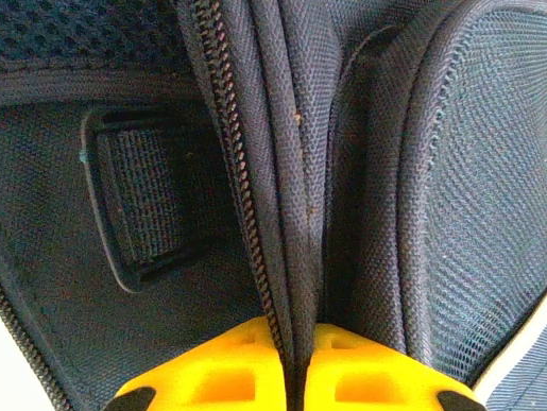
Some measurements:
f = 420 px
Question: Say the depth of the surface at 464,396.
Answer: It's roughly 6.2 cm from the lens.

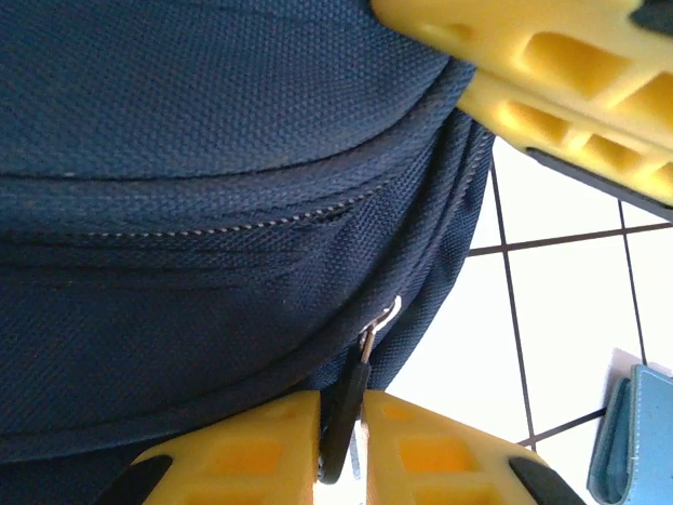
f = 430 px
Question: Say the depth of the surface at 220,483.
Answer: It's roughly 5.8 cm from the lens.

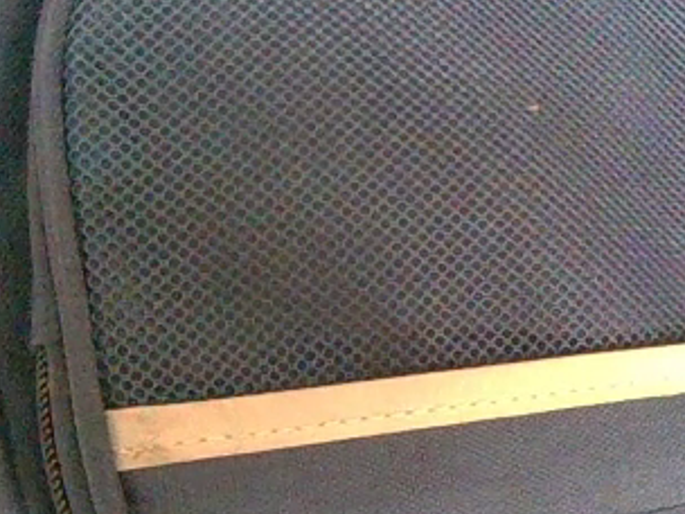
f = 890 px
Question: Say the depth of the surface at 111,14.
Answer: It's roughly 15.7 cm from the lens.

